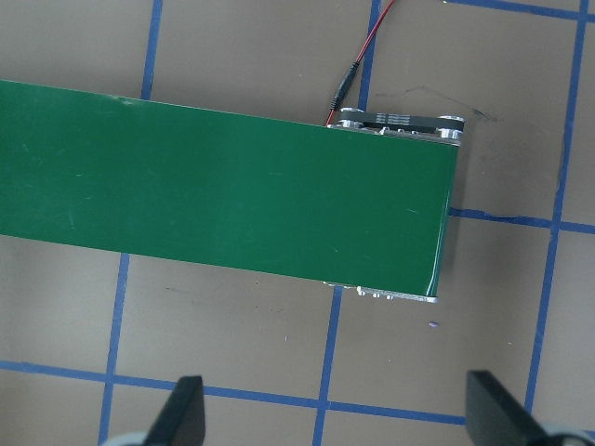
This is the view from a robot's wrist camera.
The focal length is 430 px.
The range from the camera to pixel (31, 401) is 48.9 centimeters.
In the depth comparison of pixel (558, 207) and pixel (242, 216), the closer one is pixel (242, 216).
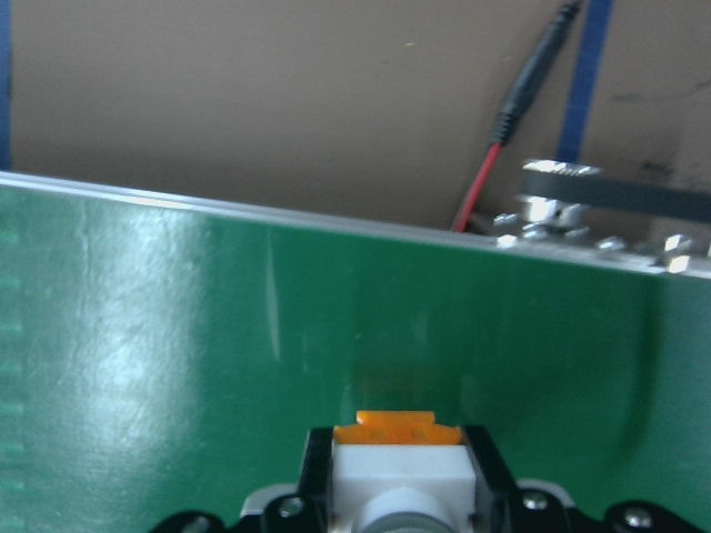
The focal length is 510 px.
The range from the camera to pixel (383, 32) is 21.0 centimeters.
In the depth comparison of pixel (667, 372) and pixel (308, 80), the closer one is pixel (667, 372).
